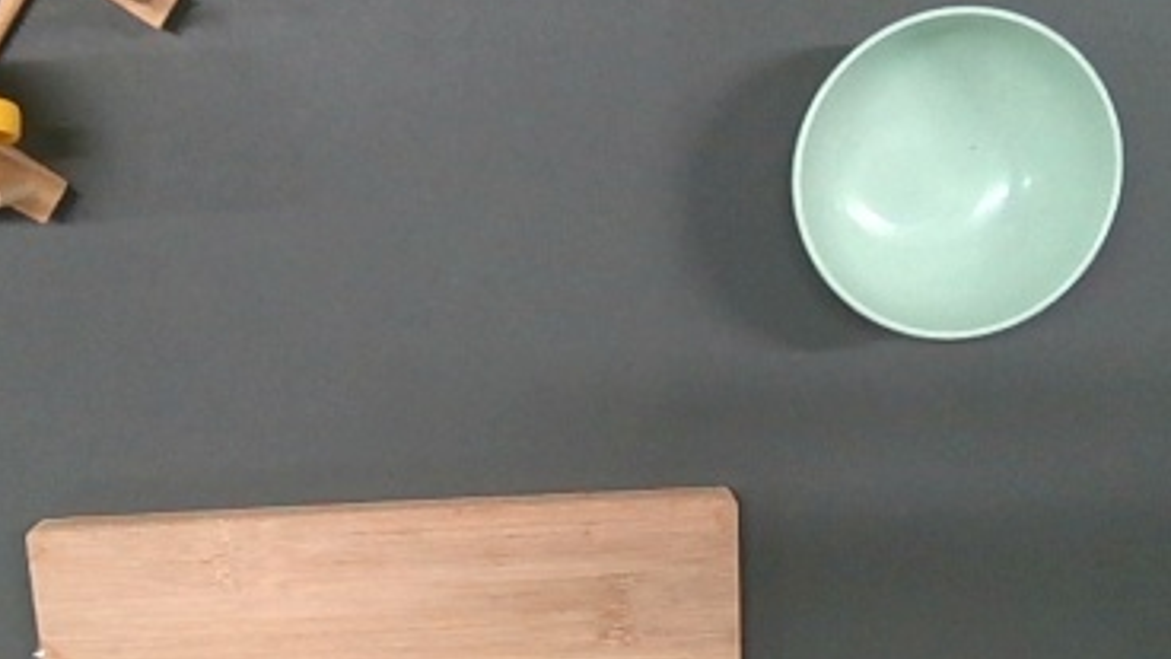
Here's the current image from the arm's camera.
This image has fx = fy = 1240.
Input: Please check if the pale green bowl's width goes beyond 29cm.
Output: No
